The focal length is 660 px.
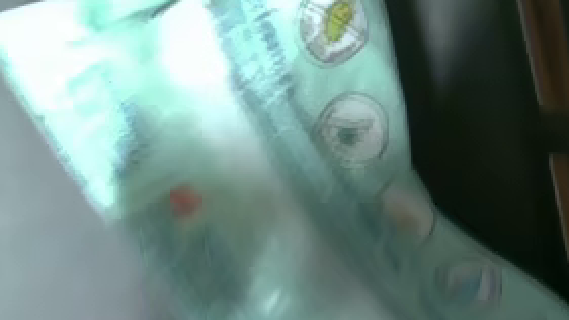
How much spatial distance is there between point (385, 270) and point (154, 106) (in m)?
0.05

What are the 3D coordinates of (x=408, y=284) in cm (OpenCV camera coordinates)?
(2.3, 2.4, 12.4)

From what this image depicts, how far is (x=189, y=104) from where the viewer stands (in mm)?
123

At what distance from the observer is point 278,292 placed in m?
0.12

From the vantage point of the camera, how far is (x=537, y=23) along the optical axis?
0.472 ft

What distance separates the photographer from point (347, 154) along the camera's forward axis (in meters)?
0.12

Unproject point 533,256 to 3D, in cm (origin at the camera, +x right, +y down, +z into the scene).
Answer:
(5.9, 2.3, 15.6)

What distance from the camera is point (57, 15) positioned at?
0.13 meters

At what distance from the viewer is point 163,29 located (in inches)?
4.79

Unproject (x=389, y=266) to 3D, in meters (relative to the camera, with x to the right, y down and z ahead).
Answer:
(0.020, 0.020, 0.124)

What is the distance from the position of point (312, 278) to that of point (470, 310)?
0.03 meters

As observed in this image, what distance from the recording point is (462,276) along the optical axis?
125mm

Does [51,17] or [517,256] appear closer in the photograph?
[51,17]

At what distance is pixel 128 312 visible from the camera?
0.15m

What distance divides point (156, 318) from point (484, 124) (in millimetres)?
88

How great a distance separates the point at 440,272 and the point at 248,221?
0.04 m

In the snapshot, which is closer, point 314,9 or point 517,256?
point 314,9

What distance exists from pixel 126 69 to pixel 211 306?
1.91 inches

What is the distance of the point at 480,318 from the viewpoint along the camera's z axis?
126 mm

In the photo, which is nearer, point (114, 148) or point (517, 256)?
point (114, 148)

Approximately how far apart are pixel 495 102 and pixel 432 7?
0.03 m
